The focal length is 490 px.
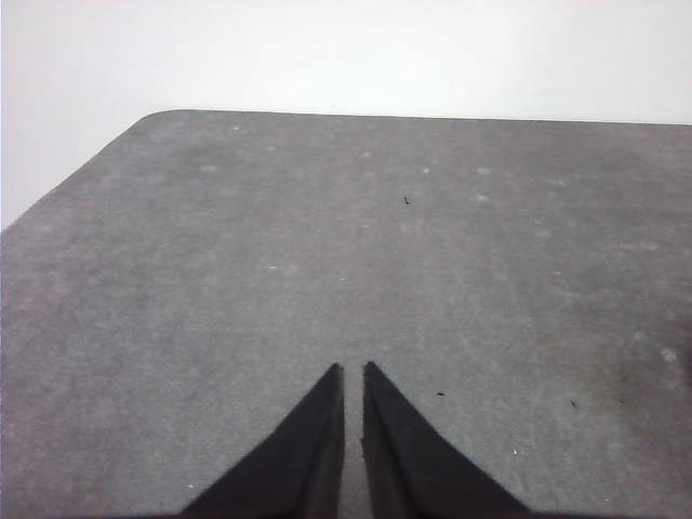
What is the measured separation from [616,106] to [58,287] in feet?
2.403

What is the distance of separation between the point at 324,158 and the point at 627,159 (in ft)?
1.191

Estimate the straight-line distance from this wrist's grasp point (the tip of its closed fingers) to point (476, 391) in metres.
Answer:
0.175

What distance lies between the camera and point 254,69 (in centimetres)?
67.1

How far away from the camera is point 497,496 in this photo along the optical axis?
7.0 cm

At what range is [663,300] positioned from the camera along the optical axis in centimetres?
35.7

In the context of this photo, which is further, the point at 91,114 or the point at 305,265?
the point at 91,114

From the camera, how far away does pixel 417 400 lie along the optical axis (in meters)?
0.272

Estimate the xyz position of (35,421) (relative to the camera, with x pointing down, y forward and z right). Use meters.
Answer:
(0.083, 0.254, -0.165)

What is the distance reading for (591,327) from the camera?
1.081 feet

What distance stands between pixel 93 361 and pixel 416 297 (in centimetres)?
21.0

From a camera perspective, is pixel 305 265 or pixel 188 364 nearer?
pixel 188 364

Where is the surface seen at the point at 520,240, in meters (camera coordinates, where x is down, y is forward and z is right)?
(-0.017, 0.424, 0.143)

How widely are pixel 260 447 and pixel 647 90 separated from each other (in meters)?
0.801

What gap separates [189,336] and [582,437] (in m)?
0.232

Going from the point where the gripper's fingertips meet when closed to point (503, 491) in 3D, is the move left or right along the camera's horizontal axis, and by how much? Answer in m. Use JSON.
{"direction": "right", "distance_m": 0.020}

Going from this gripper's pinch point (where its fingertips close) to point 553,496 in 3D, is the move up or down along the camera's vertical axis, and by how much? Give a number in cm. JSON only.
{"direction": "down", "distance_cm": 7.9}

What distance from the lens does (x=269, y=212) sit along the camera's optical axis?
456 millimetres

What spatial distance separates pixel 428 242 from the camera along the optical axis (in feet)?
1.365

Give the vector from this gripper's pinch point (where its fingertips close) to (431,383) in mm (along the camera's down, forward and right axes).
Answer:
(41, 160, 44)

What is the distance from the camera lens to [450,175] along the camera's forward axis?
0.540 meters

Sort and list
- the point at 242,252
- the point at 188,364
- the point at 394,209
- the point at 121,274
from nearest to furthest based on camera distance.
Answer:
the point at 188,364, the point at 121,274, the point at 242,252, the point at 394,209

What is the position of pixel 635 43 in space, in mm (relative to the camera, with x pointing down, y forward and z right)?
(-293, 666, 380)

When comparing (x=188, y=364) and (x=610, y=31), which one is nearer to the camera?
(x=188, y=364)

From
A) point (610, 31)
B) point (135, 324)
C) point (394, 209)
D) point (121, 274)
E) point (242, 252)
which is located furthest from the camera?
point (610, 31)

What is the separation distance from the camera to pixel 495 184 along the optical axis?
52.4 centimetres

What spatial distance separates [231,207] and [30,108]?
1.397 feet
